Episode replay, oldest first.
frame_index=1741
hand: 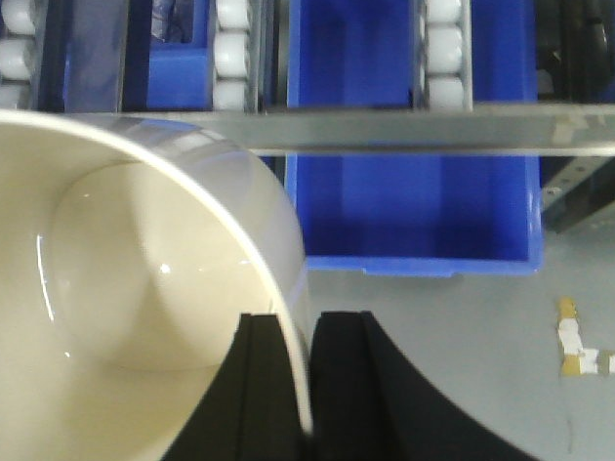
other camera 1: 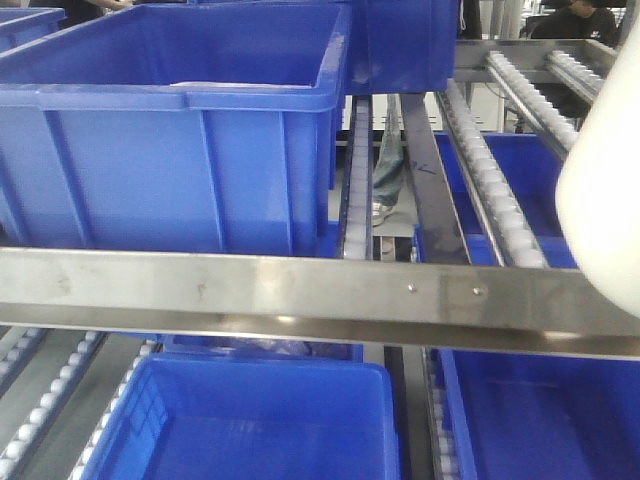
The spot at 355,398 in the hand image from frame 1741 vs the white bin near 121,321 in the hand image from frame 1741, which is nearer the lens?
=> spot at 355,398 in the hand image from frame 1741
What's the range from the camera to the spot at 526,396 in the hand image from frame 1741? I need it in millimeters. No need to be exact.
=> 931
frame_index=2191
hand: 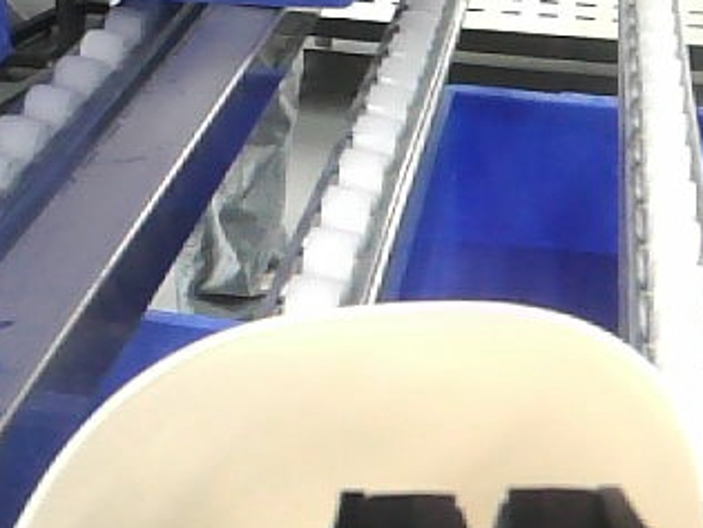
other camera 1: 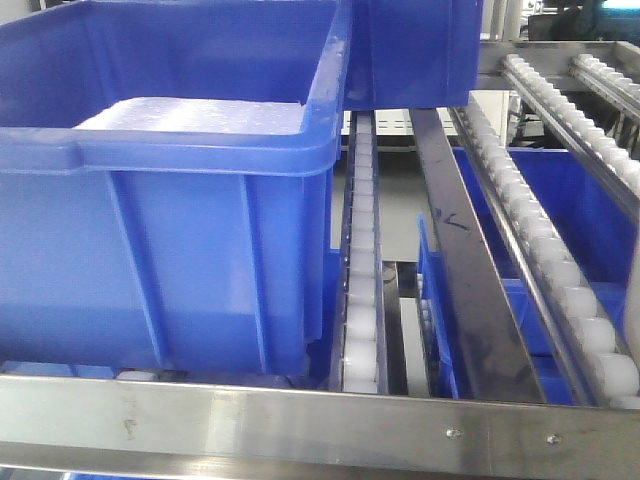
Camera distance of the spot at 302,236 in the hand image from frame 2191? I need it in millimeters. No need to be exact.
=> 487
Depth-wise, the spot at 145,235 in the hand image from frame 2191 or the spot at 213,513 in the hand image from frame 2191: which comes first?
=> spot at 213,513 in the hand image from frame 2191
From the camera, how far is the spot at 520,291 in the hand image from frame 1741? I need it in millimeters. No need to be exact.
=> 971
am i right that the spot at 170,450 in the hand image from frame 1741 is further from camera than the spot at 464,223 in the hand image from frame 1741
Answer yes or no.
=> no
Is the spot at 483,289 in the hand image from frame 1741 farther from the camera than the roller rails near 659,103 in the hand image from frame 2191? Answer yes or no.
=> yes
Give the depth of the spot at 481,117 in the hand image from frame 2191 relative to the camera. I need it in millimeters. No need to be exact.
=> 1196
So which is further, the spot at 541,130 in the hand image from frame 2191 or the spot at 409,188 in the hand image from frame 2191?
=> spot at 541,130 in the hand image from frame 2191
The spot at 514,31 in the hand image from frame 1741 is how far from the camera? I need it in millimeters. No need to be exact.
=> 719
